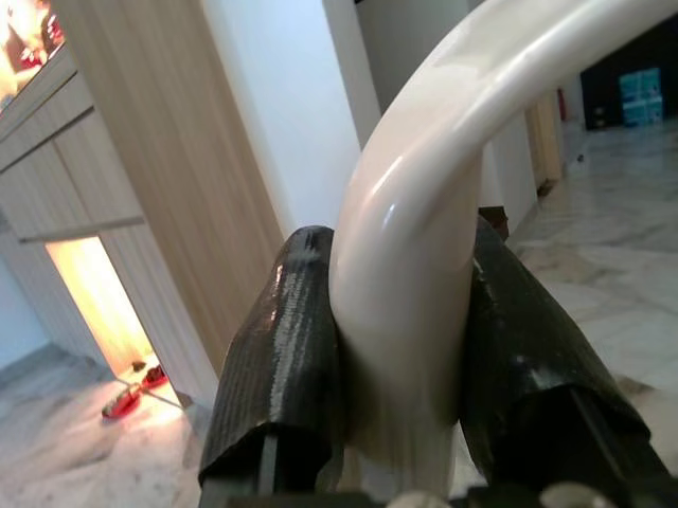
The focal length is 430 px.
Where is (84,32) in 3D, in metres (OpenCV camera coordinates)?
(-0.596, -0.510, 1.006)

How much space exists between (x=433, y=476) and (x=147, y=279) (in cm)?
132.6

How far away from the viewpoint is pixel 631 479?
66 millimetres

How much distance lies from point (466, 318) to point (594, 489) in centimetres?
3.6

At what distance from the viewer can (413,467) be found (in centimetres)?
7.2

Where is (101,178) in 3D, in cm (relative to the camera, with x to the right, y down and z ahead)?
(-64.7, -19.4, 116.9)

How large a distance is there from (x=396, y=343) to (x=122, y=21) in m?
1.277

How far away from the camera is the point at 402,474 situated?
7.3 cm

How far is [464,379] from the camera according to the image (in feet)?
0.204

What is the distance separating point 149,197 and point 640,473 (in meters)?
1.191

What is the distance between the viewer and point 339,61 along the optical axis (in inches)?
41.83

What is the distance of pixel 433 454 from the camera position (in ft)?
0.238

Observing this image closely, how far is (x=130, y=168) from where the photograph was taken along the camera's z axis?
3.553ft

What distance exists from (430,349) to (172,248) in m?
1.194

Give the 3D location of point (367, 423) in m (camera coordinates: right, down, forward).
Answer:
(0.005, 0.028, 0.068)

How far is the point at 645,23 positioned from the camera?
0.242 ft

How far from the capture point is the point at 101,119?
1.036 m
